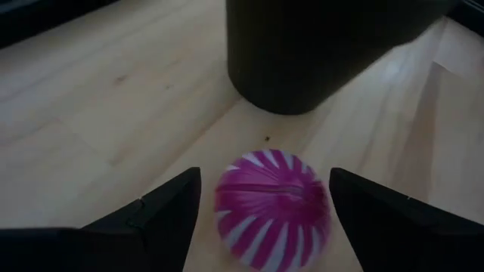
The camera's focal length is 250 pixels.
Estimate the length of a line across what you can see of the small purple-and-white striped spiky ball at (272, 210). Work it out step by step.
Real size ≈ 4.9 cm
Opposite edges: (215, 210), (329, 210)
Size in pixels = 329 - 215 = 114 px
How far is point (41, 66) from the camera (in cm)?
15.0
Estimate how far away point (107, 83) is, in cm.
15.5
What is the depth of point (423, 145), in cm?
19.0
